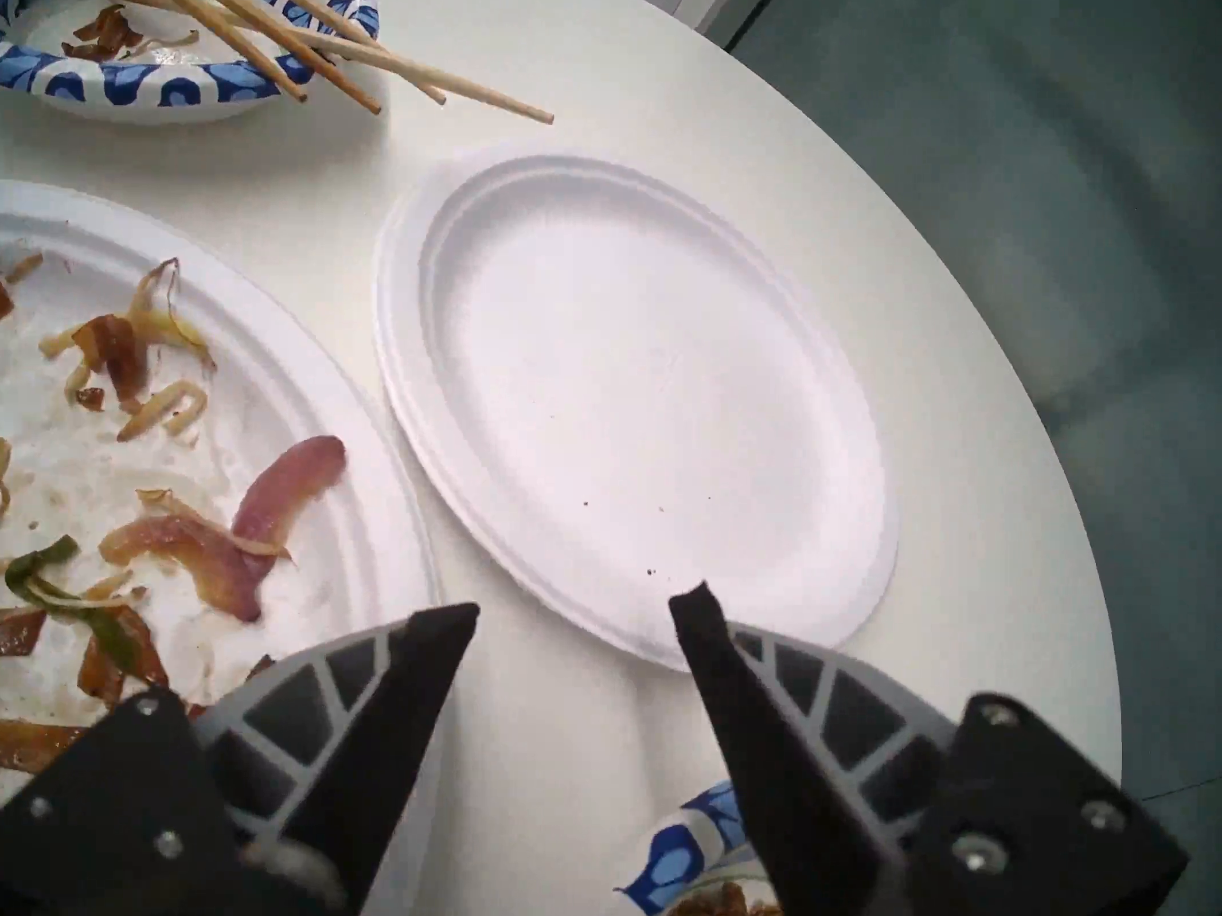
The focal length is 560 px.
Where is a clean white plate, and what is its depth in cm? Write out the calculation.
Location: (620, 395)
Endpoints: (418, 188), (851, 633)
Size in pixels = √((851 - 418)² + (633 - 188)²) = 621 px
Physical size ≈ 24.8 cm
Depth = focal length · physical size / size in pixels = 560 · 24.8 / 621 = 22.4 cm
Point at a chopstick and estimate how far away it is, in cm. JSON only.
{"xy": [370, 55], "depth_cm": 18.9}
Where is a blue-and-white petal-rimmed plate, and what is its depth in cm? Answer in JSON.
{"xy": [207, 83], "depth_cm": 14.8}
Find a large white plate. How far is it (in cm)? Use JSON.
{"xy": [360, 568], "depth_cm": 13.4}
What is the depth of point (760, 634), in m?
0.101
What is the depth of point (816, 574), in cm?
24.0
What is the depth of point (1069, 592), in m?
0.379
